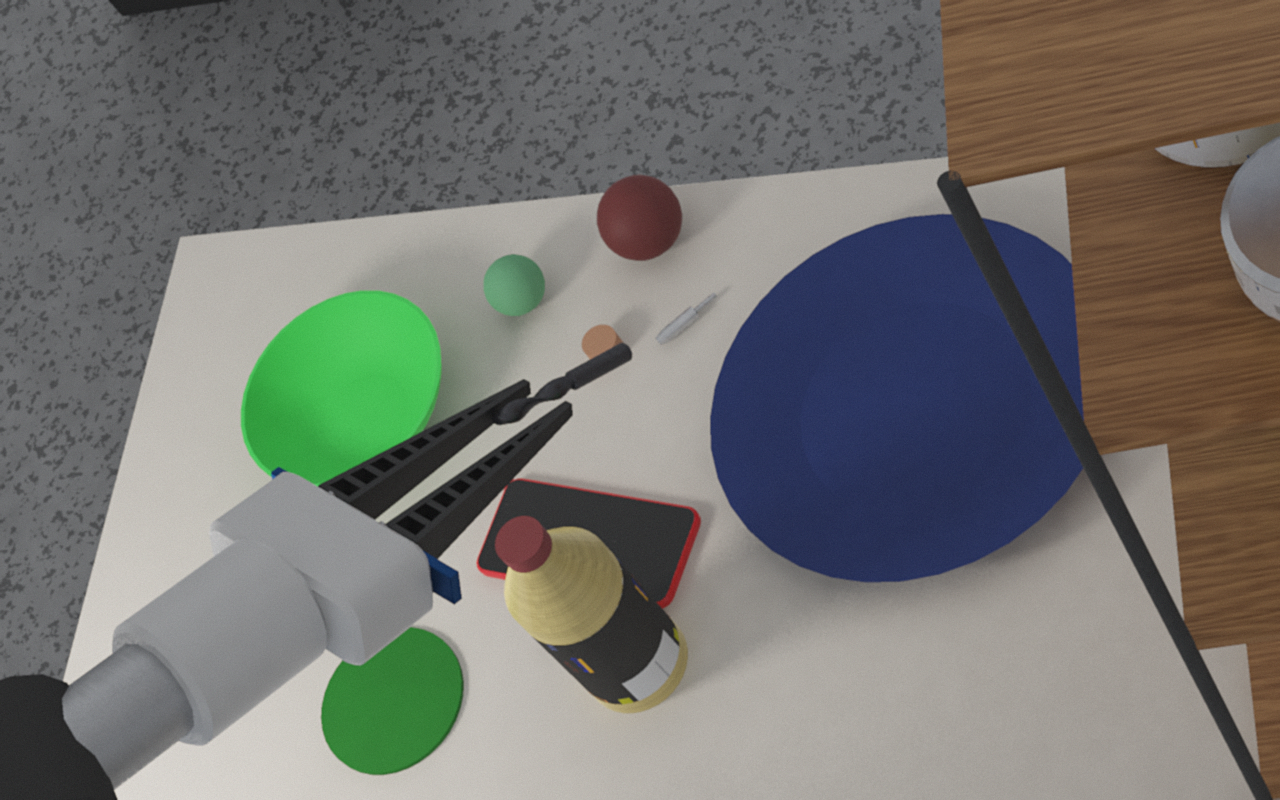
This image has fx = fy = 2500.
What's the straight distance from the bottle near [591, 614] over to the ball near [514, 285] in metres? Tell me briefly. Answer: ~0.33 metres
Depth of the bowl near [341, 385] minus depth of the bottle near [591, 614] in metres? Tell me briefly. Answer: by 0.32 metres
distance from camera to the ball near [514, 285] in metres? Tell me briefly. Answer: The camera is 1.71 metres from the ball near [514, 285].
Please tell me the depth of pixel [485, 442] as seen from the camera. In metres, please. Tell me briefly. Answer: Estimated at 1.70 metres.
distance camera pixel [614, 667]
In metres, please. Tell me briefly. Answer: That's 1.50 metres.
